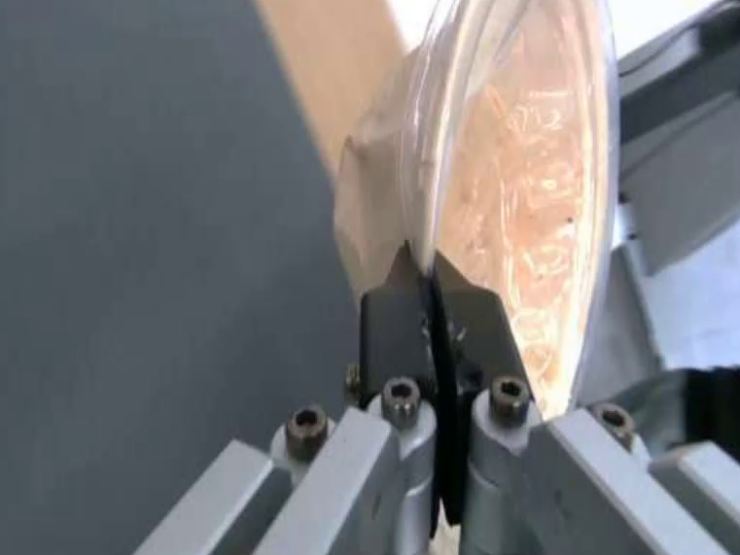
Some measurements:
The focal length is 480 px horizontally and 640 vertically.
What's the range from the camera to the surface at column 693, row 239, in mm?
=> 1428
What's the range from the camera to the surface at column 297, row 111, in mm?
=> 364
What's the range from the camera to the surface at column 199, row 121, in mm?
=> 278
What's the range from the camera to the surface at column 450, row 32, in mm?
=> 137
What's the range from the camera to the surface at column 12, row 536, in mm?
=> 160
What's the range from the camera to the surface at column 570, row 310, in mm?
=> 198
